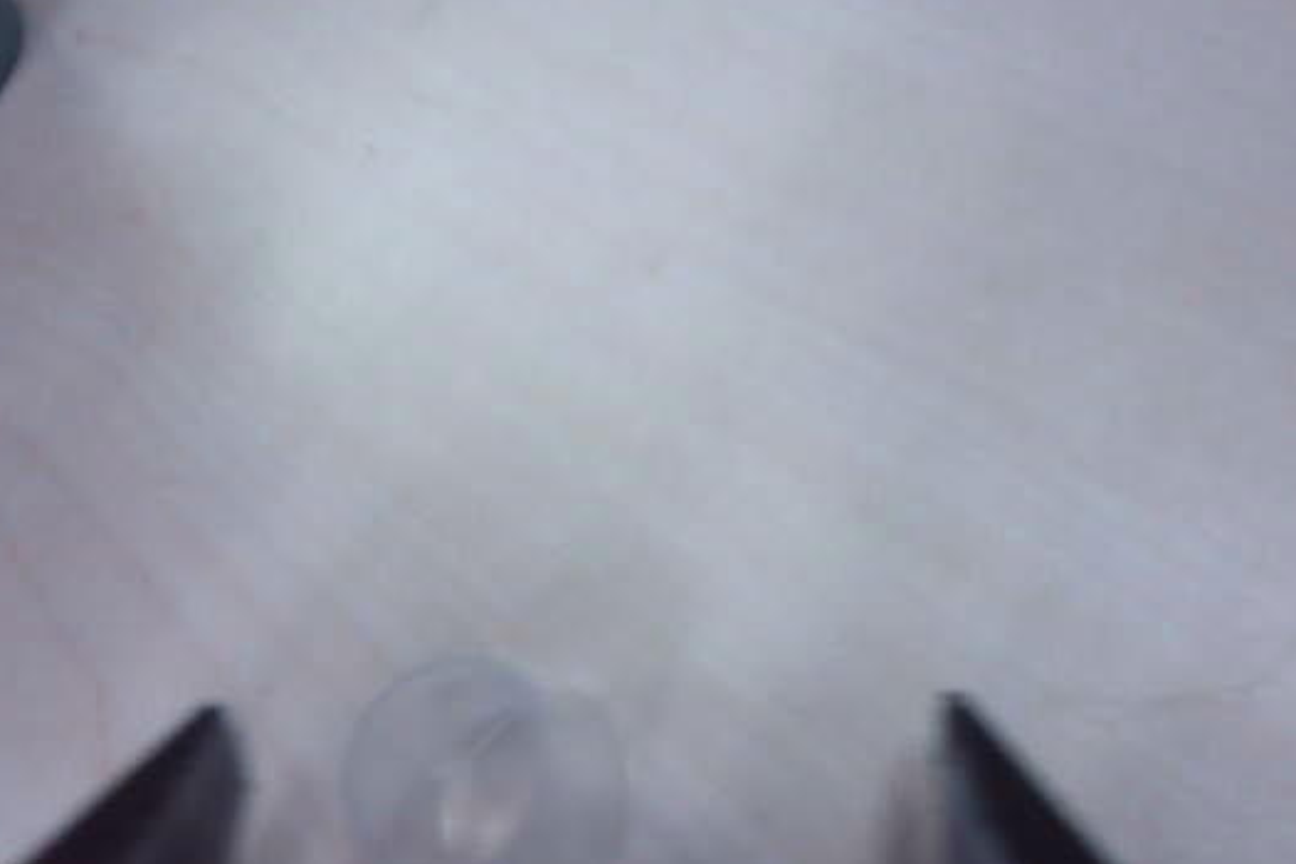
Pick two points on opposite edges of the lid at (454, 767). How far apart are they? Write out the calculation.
Actual size ≈ 3.2 cm
Edge pixels: (344, 767), (623, 767)
Size in pixels = 623 − 344 = 279 px
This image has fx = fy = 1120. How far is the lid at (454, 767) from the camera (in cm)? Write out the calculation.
Depth = focal length × actual size ÷ size in pixels = 1120 × 3.2 ÷ 279 = 12.8 cm
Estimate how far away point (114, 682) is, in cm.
13.8
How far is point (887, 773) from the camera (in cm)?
11.7
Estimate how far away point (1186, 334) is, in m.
0.134
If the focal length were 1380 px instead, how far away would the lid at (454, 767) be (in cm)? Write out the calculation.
Depth = focal length × actual size ÷ size in pixels = 1380 × 3.2 ÷ 279 = 15.8 cm
